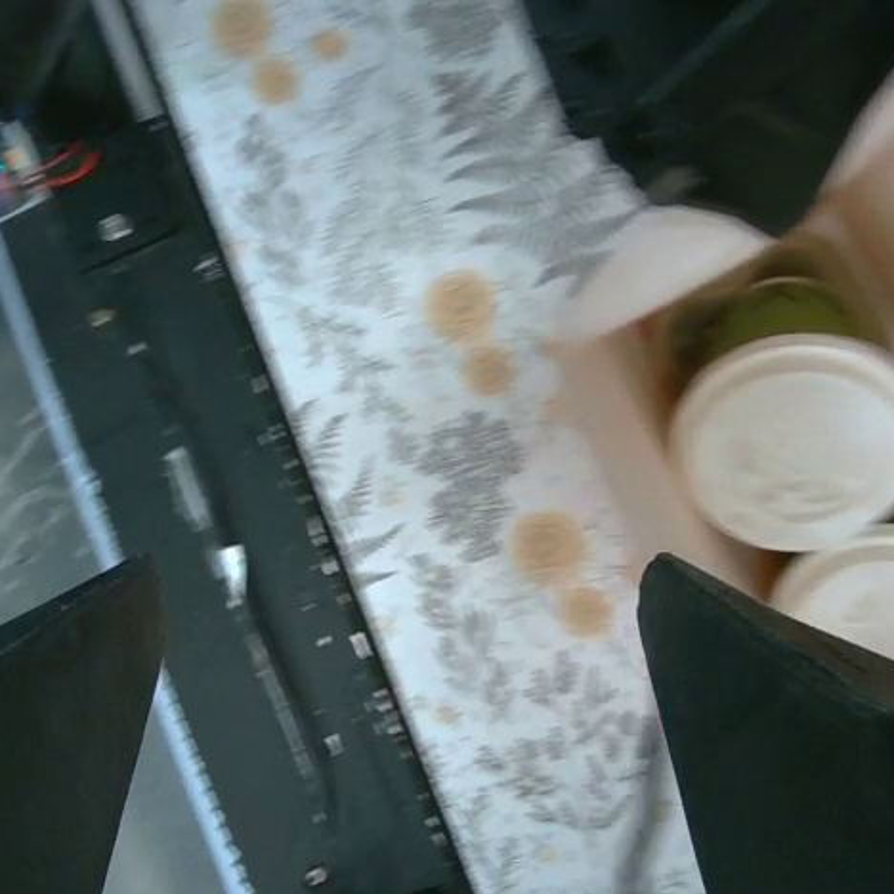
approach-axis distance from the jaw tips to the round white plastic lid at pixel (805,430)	4.3 in
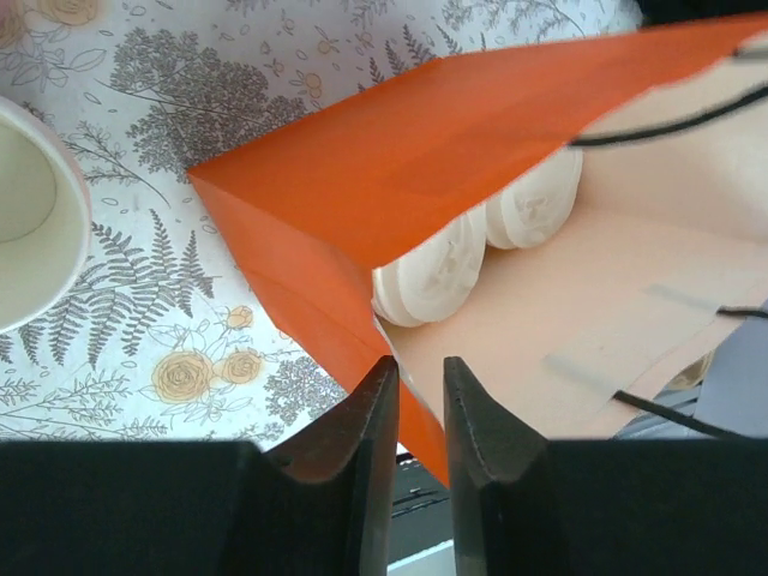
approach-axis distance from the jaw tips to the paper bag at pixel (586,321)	3.2 in
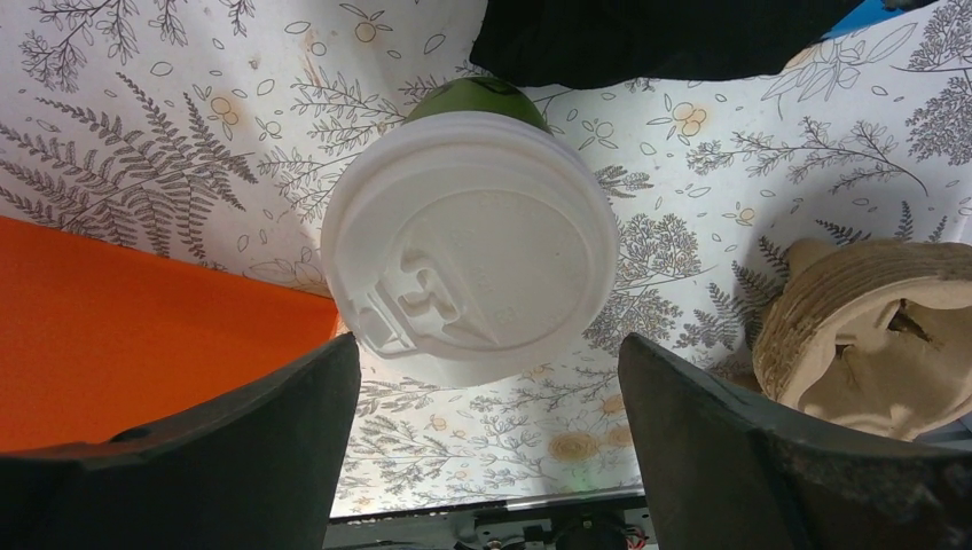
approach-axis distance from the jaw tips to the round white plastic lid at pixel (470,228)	0.6 in
